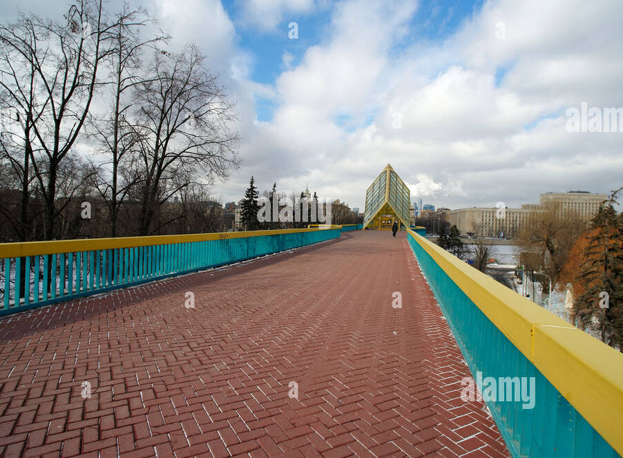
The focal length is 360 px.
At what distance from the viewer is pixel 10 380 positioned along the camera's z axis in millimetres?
3160

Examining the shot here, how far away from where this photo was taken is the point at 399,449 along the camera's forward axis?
2461 millimetres

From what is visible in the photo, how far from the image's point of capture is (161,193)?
1663 centimetres

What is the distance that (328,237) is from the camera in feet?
94.6

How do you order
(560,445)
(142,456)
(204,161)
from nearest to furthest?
(560,445) < (142,456) < (204,161)

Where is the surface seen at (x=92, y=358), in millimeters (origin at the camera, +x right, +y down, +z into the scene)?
(-2409, 1421, 3792)

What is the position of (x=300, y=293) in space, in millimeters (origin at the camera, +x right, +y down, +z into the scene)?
(-267, 1426, 7791)

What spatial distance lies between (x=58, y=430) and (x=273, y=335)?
107 inches

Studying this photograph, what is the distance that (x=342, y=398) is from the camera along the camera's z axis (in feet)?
10.3

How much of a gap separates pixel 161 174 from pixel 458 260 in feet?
47.9

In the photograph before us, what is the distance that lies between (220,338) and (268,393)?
1.62 meters

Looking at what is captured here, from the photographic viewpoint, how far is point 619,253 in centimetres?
2843

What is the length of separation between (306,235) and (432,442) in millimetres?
19416

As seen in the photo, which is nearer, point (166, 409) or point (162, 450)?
point (162, 450)

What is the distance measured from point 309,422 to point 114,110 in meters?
15.4

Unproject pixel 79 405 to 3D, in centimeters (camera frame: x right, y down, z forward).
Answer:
(-190, 145, 281)

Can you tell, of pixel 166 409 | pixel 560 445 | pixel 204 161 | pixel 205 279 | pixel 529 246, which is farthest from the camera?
pixel 529 246

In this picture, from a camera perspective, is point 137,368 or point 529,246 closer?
point 137,368

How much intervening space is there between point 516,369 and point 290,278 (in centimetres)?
791

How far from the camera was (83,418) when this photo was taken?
2628 millimetres

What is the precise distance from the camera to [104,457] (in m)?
2.21

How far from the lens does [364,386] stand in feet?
11.2

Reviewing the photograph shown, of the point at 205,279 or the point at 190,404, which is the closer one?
the point at 190,404
